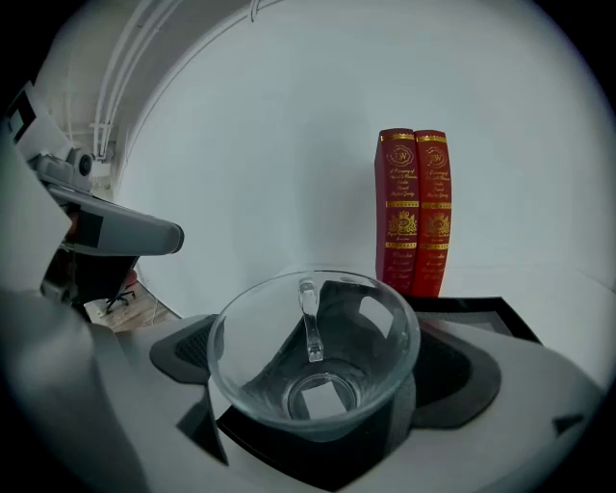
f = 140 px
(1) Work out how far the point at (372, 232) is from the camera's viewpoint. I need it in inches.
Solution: 13.8 inches.
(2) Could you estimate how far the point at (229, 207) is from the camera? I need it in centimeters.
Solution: 49.4 centimeters.
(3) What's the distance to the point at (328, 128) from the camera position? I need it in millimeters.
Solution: 315 millimeters.
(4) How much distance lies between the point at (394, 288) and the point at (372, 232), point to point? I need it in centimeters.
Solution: 18.4 centimeters.
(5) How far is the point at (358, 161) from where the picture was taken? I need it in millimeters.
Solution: 316 millimeters.
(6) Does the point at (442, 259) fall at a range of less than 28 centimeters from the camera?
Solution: Yes.
